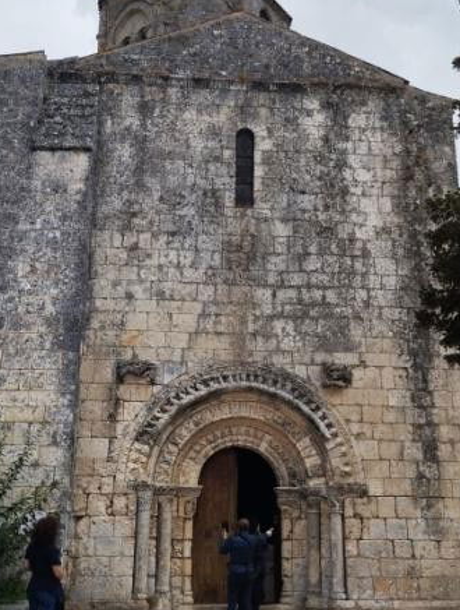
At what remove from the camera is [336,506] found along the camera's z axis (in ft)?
34.4

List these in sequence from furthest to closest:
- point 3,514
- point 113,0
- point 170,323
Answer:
point 113,0 > point 170,323 > point 3,514

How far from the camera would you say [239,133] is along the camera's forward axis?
11.9 m

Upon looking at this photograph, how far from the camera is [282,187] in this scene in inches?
459

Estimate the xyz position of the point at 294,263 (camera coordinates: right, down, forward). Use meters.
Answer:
(0.90, -0.58, 11.33)

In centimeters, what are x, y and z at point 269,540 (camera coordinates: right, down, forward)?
(54, 322, 1139)

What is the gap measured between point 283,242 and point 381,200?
1598 millimetres

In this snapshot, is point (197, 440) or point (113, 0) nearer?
point (197, 440)

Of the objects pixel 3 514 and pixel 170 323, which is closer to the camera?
pixel 3 514

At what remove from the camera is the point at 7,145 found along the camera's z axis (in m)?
11.1

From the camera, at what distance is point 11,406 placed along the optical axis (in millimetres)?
10175

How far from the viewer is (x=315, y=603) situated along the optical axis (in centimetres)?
1034

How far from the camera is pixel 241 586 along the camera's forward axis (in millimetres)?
9258

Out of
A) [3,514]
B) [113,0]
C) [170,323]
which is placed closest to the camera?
[3,514]

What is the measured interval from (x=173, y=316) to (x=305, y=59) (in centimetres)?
460

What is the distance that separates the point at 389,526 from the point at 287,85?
20.9ft

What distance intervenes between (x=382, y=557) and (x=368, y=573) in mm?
262

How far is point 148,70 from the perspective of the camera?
39.2 feet

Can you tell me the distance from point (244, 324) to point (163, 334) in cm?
109

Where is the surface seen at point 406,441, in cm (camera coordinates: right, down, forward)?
(231, 179, 1085)

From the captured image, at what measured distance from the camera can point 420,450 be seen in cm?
1083

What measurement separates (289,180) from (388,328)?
99.2 inches
